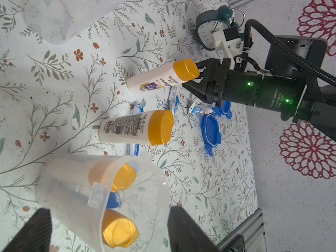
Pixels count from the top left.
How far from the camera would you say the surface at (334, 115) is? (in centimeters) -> Somewhere near 36.7 cm.
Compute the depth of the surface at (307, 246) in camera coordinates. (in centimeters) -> Close to 81.5 cm.
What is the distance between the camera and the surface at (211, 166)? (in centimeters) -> The camera is 55.7 cm from the surface at (211, 166).
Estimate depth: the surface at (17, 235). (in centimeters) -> 6.8 cm or so.
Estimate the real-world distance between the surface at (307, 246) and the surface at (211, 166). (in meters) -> It comes to 0.484 m.
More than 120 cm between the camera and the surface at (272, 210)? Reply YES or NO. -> NO.
